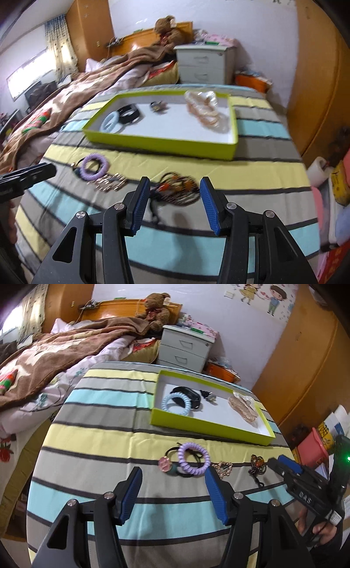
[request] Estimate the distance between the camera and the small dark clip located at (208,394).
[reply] ~29.7cm
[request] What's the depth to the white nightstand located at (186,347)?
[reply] ~87.1cm
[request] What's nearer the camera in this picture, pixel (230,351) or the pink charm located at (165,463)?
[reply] the pink charm located at (165,463)
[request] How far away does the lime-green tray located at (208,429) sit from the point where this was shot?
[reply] ~22.3cm
